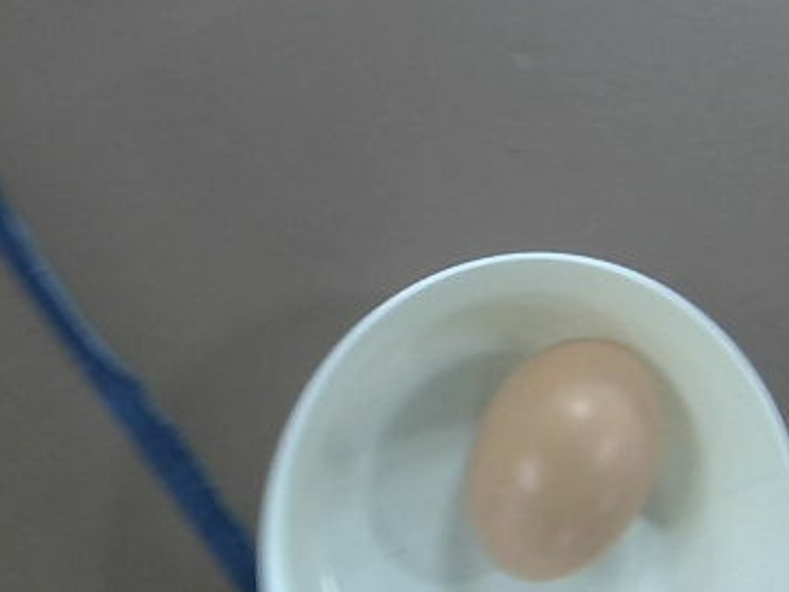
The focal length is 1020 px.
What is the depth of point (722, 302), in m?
0.290
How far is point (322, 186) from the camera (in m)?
0.270
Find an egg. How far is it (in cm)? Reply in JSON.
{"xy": [564, 464], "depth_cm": 22.3}
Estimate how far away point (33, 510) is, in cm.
23.9
